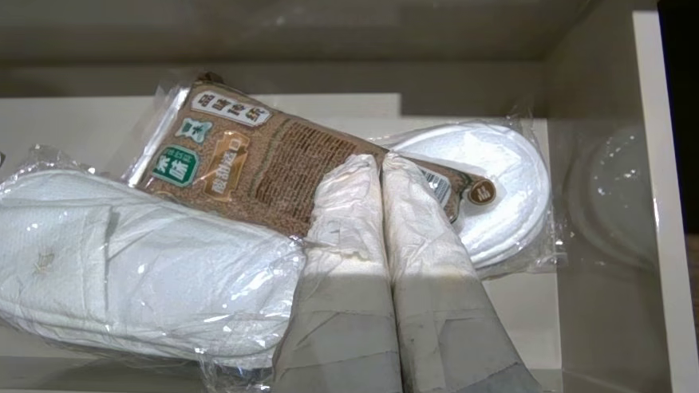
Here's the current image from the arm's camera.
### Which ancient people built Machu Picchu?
Machu Picchu was built by the Inca.

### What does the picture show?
A gripper with worn, white-wrapped tips reaches into a light-coloured drawer containing a brown packet and what look like white slippers in clear plastic.

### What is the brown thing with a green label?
It is a brown plastic packet with Chinese writing on it.

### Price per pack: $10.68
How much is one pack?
One pack costs $10.68.

### quick check: the slippers at pixel (x=124, y=265) or point (x=471, y=10) closer to cam?
the slippers at pixel (x=124, y=265)

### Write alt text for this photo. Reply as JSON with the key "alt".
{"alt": "Two gripper fingers reaching into a drawer that holds a brown packet and white items wrapped in clear plastic"}

